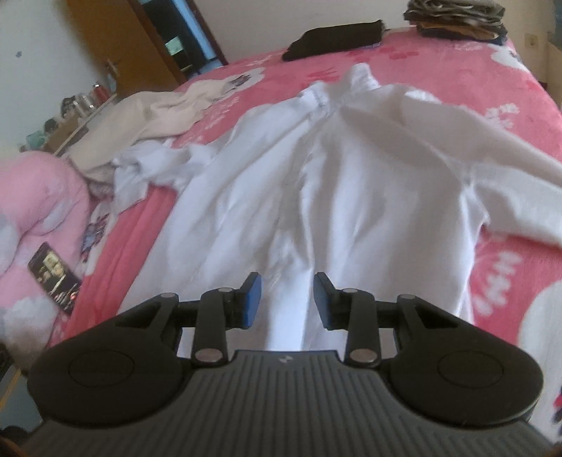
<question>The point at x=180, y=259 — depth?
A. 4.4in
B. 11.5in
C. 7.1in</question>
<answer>B</answer>
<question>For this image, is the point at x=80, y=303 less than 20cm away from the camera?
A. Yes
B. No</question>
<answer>B</answer>
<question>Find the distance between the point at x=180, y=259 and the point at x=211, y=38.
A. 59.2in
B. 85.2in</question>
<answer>B</answer>
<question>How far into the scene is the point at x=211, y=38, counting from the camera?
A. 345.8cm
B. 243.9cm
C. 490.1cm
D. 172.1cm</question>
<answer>D</answer>
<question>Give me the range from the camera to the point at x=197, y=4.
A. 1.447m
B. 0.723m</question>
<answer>A</answer>
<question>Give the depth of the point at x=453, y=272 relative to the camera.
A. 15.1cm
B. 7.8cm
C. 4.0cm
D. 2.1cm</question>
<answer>A</answer>
